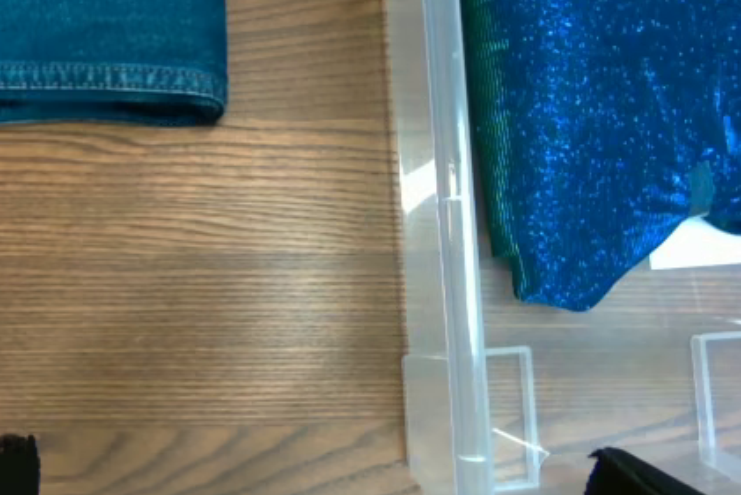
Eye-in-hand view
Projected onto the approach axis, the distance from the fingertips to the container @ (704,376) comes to 19 cm.
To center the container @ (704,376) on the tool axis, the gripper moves 23 cm to the right and 13 cm down.
